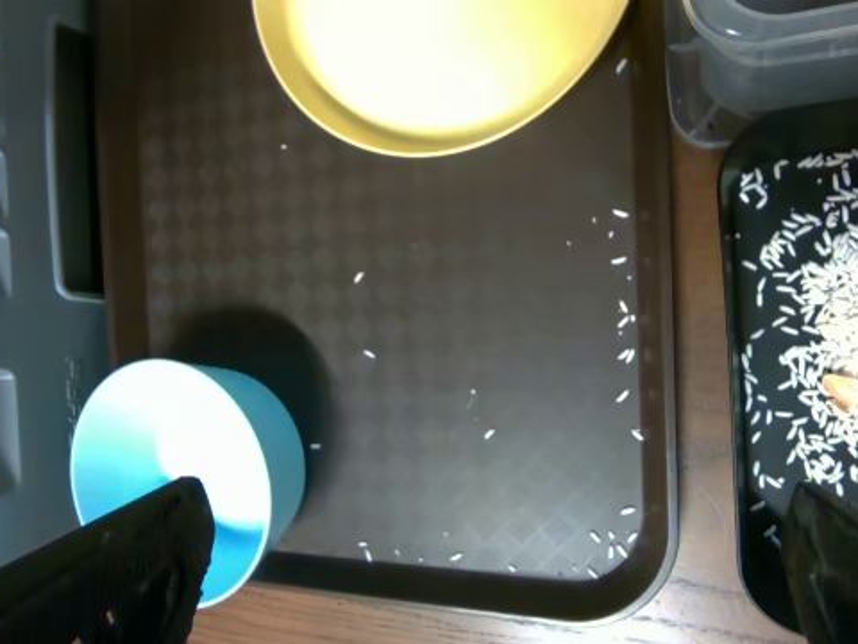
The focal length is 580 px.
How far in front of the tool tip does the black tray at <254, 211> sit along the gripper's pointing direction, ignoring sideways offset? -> 22.8 centimeters.
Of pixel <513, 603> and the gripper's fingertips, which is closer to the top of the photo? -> The gripper's fingertips.
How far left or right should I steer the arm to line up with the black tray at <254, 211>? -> 12.5 centimeters left.
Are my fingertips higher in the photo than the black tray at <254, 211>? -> No.
